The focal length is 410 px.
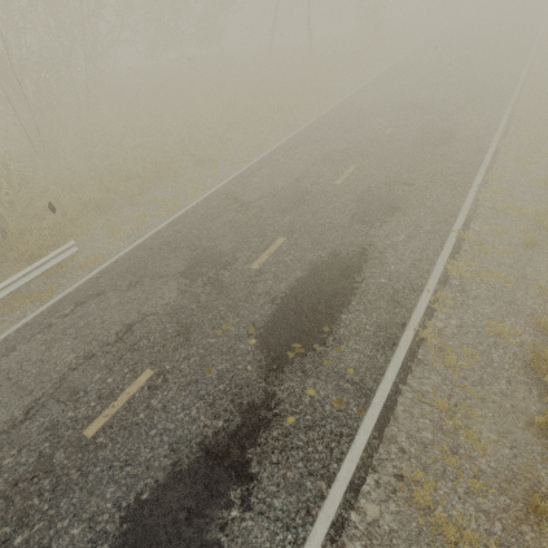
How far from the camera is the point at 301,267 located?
9587 millimetres

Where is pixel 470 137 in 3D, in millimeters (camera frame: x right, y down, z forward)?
(6905, -4735, 16128)

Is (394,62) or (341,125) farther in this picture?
(394,62)

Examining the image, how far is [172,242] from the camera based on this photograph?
10.9 meters

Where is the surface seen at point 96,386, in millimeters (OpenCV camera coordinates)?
(-3088, 1963, 6764)

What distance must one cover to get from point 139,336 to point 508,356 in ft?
22.0

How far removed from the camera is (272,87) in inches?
959

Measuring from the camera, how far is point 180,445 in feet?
19.1

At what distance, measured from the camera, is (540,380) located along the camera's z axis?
712cm

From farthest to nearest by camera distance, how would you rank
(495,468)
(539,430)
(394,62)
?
1. (394,62)
2. (539,430)
3. (495,468)

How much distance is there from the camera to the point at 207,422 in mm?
6154

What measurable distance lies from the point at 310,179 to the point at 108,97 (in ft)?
59.0

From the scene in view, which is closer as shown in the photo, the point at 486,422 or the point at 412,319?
the point at 486,422

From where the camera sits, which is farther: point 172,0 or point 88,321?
point 172,0

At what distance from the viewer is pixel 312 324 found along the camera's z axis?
8.02 metres

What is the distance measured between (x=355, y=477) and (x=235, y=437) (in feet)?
5.82

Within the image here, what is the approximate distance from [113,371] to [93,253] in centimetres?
506

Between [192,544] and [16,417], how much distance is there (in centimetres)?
372

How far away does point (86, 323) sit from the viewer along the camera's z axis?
8244 millimetres

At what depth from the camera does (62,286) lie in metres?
9.72

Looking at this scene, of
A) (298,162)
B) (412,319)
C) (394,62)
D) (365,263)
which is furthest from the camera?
(394,62)

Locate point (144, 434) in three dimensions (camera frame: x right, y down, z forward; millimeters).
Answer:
(-1989, 2465, 5967)
